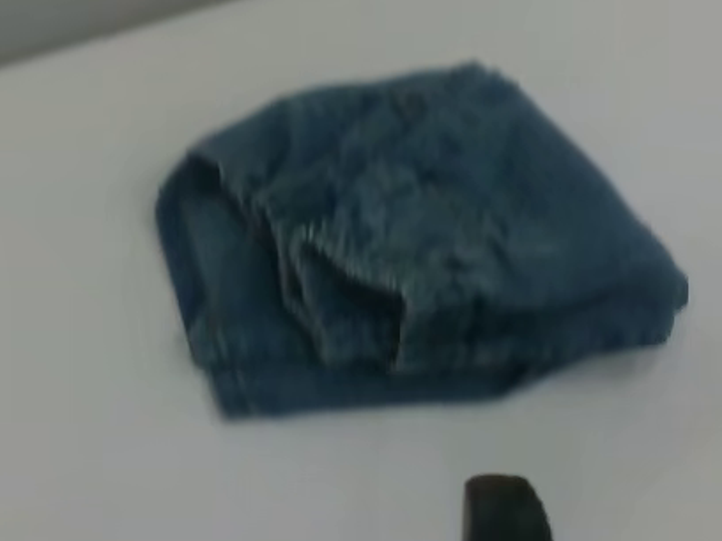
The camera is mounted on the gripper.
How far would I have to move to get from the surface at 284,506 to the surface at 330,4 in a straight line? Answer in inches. 16.2
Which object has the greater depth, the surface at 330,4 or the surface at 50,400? surface at 330,4
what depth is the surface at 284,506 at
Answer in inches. 21.9
